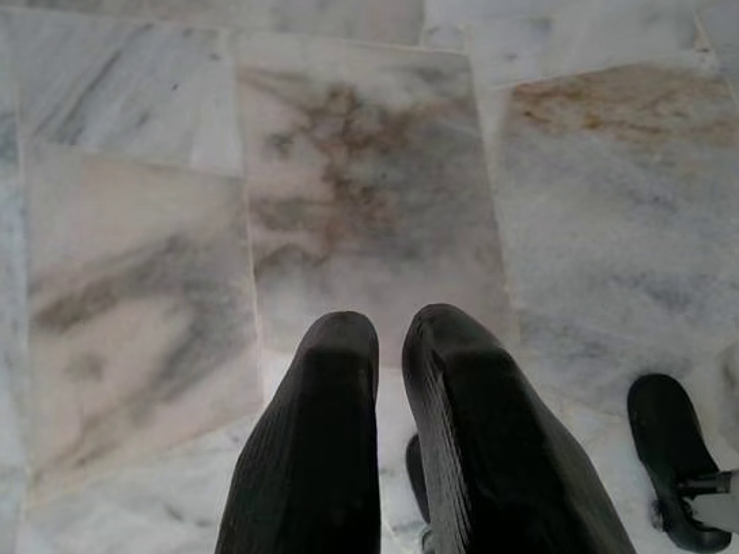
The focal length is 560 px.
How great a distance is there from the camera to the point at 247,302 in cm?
70.4

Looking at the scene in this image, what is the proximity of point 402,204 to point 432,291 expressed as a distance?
11.8 centimetres

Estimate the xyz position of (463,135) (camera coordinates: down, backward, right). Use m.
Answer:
(-0.182, -0.717, 0.121)

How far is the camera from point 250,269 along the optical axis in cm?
71.0

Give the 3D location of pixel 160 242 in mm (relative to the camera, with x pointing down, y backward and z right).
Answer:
(-46, -726, -279)

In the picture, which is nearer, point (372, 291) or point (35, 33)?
point (372, 291)

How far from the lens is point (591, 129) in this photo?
2.323 feet

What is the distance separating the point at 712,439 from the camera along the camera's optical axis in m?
0.64

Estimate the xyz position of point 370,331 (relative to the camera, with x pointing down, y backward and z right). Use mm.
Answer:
(9, -88, 0)

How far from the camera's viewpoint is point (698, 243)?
677 mm

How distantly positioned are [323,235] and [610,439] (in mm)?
426

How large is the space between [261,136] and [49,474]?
20.70 inches

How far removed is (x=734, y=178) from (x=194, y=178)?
0.68 meters

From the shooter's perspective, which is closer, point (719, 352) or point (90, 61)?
point (719, 352)

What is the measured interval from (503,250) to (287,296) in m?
0.28

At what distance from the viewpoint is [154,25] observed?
0.80 meters

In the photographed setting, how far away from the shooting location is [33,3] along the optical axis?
33.00 inches

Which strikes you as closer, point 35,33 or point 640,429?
point 640,429

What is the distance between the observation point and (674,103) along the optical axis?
707mm

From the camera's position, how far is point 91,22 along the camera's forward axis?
818mm

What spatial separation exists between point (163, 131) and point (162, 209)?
0.374ft
